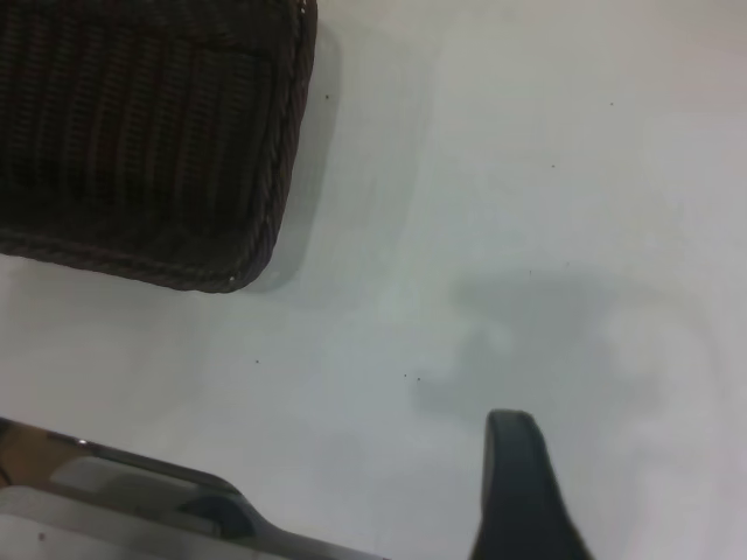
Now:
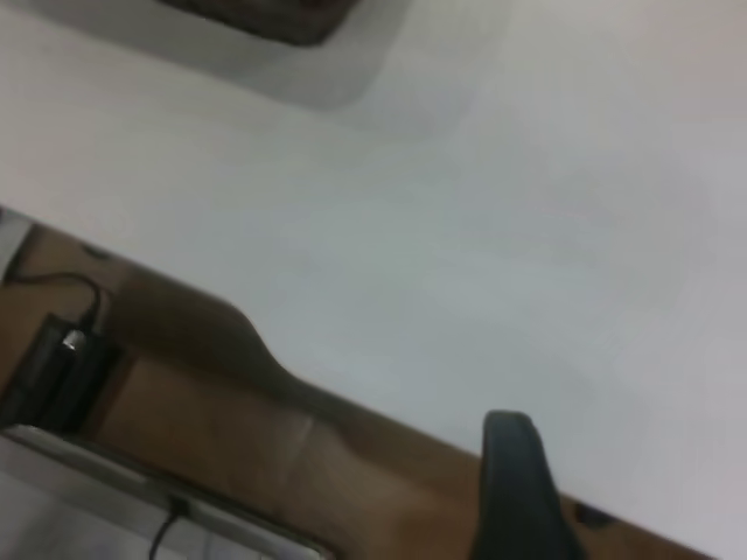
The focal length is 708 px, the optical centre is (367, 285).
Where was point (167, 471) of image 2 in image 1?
hidden
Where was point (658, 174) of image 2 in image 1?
[564, 313]
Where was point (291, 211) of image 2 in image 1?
[259, 391]
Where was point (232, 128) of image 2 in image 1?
[196, 324]
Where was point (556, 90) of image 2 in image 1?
[468, 246]
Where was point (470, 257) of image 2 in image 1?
[414, 410]
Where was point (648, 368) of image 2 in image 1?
[570, 486]
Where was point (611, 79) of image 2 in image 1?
[515, 228]
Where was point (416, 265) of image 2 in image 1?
[370, 424]
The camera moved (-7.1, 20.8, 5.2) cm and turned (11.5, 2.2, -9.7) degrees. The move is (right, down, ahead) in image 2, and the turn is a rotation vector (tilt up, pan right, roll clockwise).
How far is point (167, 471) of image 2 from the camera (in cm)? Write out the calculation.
Match in image 1: hidden, so can't triangulate
Estimated depth ~ 128.3 cm
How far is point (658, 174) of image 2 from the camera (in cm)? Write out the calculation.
Match in image 1: (564, 313)
Lens distortion: small
With the camera's turn undone = (564, 313) rotated by (-11.5, -2.2, 9.7) degrees = (521, 489)
Parallax in y = 489 - 174 = 315 px
Pixels from centre = 489 - 285 = 204 px
Depth = (focal length * move down - pixels from centre * move ahead) / parallax = (708 * 20.8 - 204 * 5.2) / 315 = (14726.4 - 1060.8) / 315 = 13665.6 / 315 = 43.4 cm
